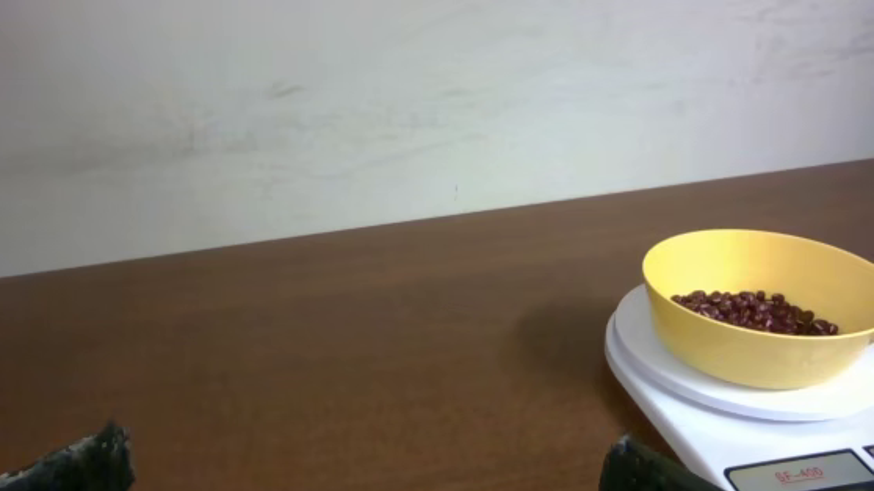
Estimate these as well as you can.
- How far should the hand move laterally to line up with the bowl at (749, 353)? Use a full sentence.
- With respect to the gripper tips, the lateral displacement of the bowl at (749, 353) is 194 millimeters to the right.
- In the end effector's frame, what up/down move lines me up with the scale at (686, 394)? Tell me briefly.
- Move 113 millimeters down.
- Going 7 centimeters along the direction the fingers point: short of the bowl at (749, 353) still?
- Yes.
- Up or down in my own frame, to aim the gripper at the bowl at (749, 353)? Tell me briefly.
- Move the gripper down.
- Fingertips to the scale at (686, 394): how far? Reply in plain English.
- Straight-line range from the fingertips to the scale at (686, 394): 268 millimeters.
